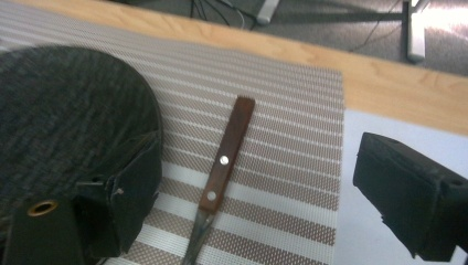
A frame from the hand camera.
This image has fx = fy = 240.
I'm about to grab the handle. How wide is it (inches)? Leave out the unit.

0.5

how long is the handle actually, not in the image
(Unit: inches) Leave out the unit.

3.7

